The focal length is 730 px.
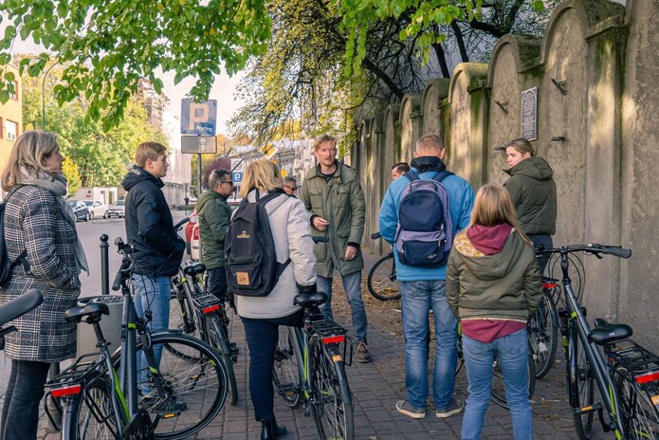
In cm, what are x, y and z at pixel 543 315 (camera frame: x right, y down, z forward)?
(179, 79, 603)

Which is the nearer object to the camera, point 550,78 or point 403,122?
point 550,78

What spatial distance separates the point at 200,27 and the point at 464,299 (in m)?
6.66

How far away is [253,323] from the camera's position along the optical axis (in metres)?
4.67

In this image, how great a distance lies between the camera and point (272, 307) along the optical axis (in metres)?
4.61

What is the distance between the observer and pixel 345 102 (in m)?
19.0

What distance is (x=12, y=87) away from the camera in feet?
26.6

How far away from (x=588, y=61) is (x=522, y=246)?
15.0 feet

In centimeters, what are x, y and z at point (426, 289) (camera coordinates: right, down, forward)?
(69, 50, 516)

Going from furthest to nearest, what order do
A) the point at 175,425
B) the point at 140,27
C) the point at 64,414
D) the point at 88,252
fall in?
the point at 88,252, the point at 140,27, the point at 175,425, the point at 64,414

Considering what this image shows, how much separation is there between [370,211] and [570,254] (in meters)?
11.4

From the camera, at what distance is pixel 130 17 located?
8.87 metres

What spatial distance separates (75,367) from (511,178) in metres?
4.22

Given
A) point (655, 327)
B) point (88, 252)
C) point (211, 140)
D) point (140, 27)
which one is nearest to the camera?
point (655, 327)

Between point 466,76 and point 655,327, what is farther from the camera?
point 466,76

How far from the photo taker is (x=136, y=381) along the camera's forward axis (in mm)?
4175

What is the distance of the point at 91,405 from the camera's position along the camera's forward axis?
11.9 ft

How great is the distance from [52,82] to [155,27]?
53.6m

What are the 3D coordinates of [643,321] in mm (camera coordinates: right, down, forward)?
(2922, 949, 6707)

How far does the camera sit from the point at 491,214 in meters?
3.93

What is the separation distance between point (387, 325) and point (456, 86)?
5.06m

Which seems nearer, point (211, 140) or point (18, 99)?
point (211, 140)

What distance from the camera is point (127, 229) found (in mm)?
5811
